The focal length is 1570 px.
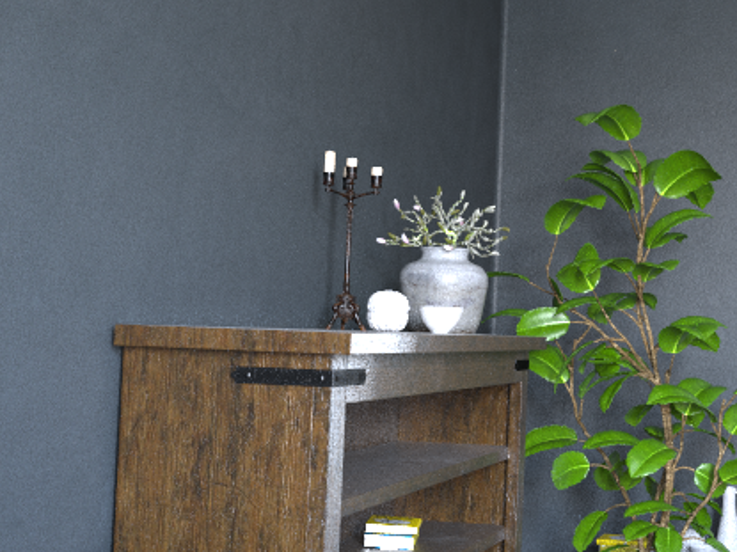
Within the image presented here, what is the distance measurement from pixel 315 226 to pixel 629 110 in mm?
1255

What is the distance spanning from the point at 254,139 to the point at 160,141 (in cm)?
50

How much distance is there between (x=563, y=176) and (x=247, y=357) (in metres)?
3.28

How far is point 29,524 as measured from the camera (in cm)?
274

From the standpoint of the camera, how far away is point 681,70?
19.4ft

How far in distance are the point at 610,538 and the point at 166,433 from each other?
299 centimetres

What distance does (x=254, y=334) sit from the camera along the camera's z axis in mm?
2889

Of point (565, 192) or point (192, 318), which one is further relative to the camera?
point (565, 192)

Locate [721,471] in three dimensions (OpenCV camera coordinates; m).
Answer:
(1.06, 0.59, 4.68)

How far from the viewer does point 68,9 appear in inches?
110

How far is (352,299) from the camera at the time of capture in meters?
3.89

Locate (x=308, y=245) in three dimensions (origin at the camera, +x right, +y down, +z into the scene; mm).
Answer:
(-149, -77, 4032)

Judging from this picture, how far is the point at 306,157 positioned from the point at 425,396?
1019 millimetres

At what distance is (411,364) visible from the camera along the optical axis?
3.40 metres

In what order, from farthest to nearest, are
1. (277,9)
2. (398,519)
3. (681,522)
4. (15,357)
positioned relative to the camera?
(681,522) > (398,519) > (277,9) > (15,357)

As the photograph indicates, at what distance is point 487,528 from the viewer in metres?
4.54

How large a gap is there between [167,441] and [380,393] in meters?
0.45

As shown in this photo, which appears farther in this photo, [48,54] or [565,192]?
[565,192]

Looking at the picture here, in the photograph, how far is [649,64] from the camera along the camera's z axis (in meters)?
5.94

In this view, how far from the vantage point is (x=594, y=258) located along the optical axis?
476cm

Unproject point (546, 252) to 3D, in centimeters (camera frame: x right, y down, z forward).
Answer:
(68, -9, 603)

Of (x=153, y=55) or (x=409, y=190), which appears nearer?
(x=153, y=55)

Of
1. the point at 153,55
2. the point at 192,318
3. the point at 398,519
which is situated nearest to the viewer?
the point at 153,55
